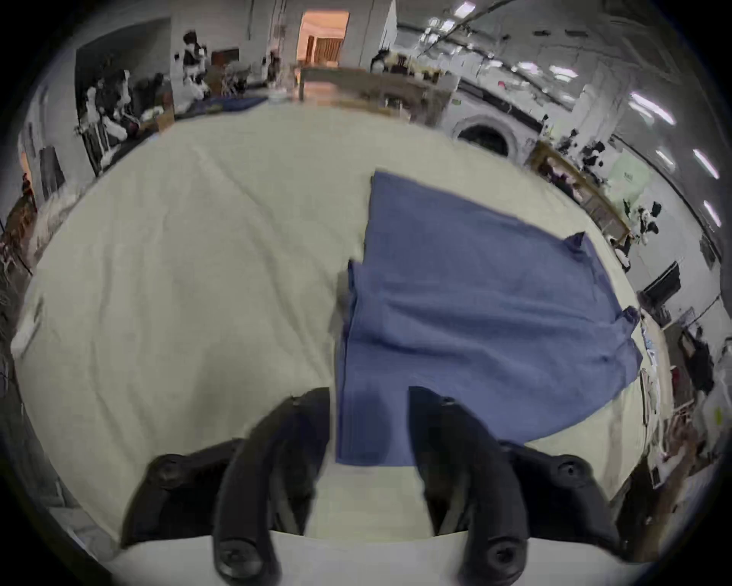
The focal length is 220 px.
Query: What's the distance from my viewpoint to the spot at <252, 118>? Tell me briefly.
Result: Approximately 33.1 cm.
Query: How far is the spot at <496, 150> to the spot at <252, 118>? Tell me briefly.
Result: Roughly 132.1 cm in a straight line.
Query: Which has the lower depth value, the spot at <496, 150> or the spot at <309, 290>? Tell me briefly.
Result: The spot at <309, 290> is nearer.
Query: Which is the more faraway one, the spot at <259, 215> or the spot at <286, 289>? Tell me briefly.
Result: It's the spot at <259, 215>.
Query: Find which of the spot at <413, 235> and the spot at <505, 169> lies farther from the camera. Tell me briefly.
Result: The spot at <505, 169> lies farther out.
